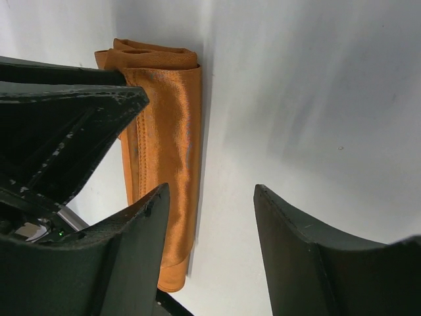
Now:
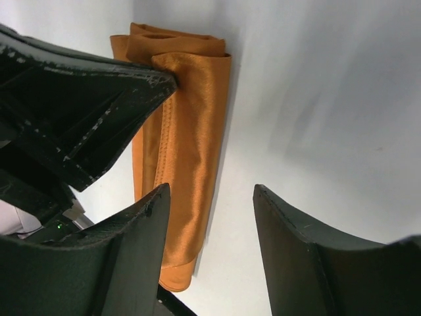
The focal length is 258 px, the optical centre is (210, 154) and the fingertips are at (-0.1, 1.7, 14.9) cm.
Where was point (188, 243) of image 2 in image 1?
[178, 243]
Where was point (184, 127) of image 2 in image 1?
[164, 135]
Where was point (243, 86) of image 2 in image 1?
[217, 94]
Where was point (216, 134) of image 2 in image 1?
[195, 140]
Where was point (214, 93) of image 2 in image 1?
[188, 102]
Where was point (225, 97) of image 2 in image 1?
[200, 106]
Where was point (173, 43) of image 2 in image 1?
[149, 57]
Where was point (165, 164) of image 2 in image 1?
[146, 171]
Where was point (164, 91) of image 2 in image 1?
[134, 106]
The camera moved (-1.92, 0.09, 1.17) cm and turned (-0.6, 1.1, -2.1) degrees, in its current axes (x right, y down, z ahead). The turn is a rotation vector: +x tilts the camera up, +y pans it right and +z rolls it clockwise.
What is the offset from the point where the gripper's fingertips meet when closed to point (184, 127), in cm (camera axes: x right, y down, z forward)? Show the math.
In image 1: (164, 135)
Lens distortion: small
With the camera's turn undone = (164, 135) rotated by (0.6, -1.1, 2.1) degrees = (160, 130)
Disparity in x = 160 - 184 = -24 px
Pixels from centre = 160 - 210 = -50 px
Depth = (focal length * move right - pixels from centre * move ahead) / disparity = (258 * (-1.92) - (-50) * 1.17) / (-24) = (-495.36 - (-58.5)) / (-24) = -436.86 / (-24) = 18.2 cm
Right of the camera = (x - centre x) * depth / focal length = (184 - 210) * 18.2 / 258 = -1.8 cm
Down from the camera = (y - centre y) * depth / focal length = (127 - 154) * 18.2 / 258 = -1.9 cm
Offset = (right, down, depth) - fingertips = (-1.8, -1.9, 18.2) - (-0.1, 1.7, 14.9) = (-1.7, -3.6, 3.3) cm
Would closing now pinch that exact spot? no
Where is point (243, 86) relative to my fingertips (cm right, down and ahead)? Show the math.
In image 1: (217, 94)
Lens distortion: small
With the camera's turn undone = (217, 94) rotated by (0.6, -1.1, 2.1) degrees = (214, 91)
Disparity in x = 214 - 243 = -29 px
Pixels from centre = 214 - 210 = 4 px
Depth = (focal length * move right - pixels from centre * move ahead) / disparity = (258 * (-1.92) - 4 * 1.17) / (-29) = (-495.36 - 4.68) / (-29) = -500.04 / (-29) = 17.2 cm
Right of the camera = (x - centre x) * depth / focal length = (243 - 210) * 17.2 / 258 = 2.2 cm
Down from the camera = (y - centre y) * depth / focal length = (86 - 154) * 17.2 / 258 = -4.5 cm
Offset = (right, down, depth) - fingertips = (2.2, -4.5, 17.2) - (-0.1, 1.7, 14.9) = (2.3, -6.2, 2.3) cm
Would closing now pinch that exact spot? no
